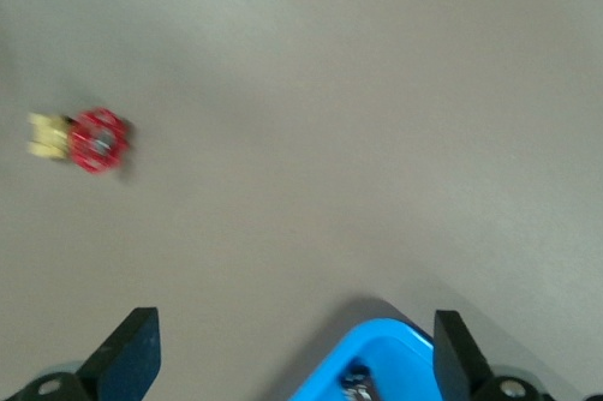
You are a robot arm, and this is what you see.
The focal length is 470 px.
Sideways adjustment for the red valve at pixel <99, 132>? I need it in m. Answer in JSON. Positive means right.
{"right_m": -0.166}
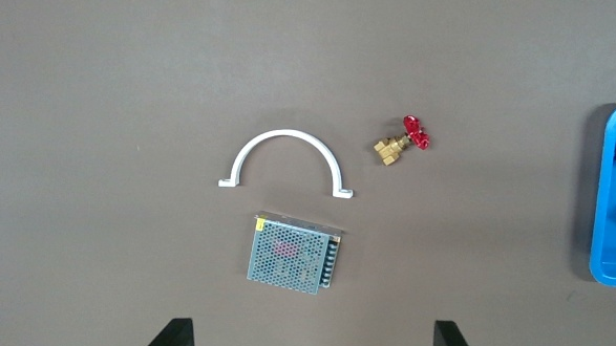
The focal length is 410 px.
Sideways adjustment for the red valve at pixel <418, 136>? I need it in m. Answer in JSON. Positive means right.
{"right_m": 0.117}
